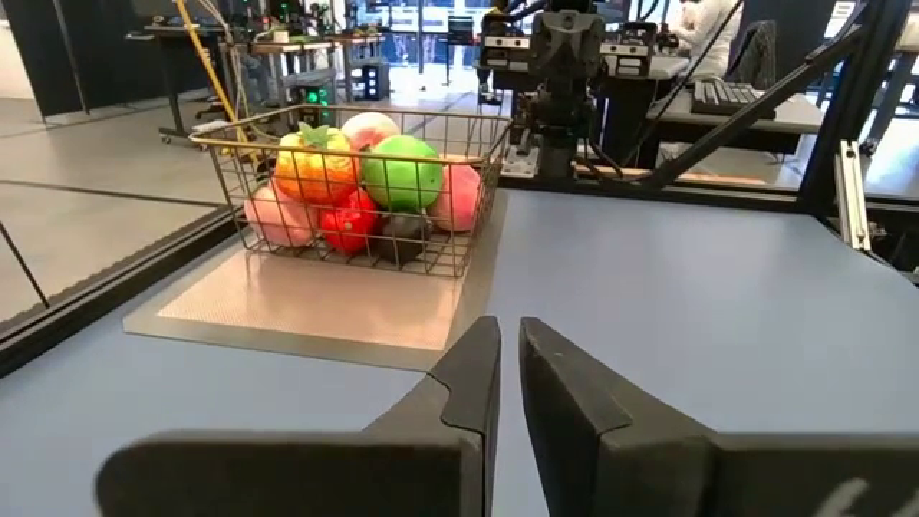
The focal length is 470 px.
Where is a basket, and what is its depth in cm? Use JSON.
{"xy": [330, 221], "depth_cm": 46.3}
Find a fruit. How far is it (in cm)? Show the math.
Location: (313, 174)
Endpoints: (278, 158), (356, 172)
Apparent size = √((356 − 278)² + (172 − 158)²) = 79 px
Real size ≈ 7.1 cm
Distance = focal length × real size ÷ apparent size = 470 × 7.1 ÷ 79 = 42.2 cm
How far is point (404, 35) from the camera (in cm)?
499.3
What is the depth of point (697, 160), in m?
0.651
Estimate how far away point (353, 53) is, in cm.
500.7
